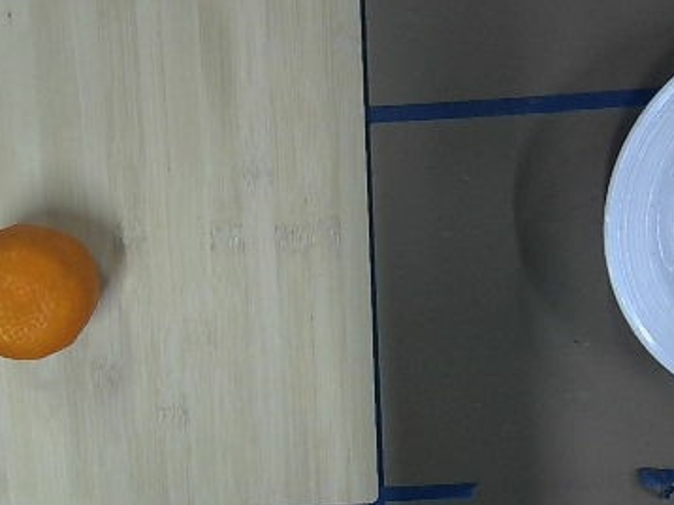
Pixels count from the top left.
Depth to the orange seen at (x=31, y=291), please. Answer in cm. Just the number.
44.4

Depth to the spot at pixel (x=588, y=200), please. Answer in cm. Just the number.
53.3

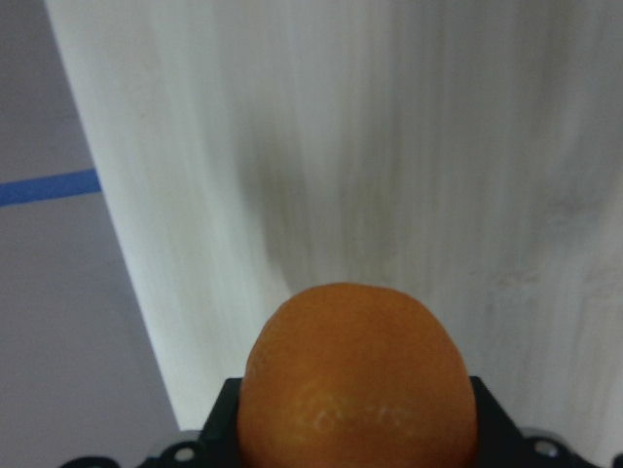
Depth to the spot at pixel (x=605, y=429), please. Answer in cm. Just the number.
21.9

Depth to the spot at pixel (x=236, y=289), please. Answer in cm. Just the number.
19.7

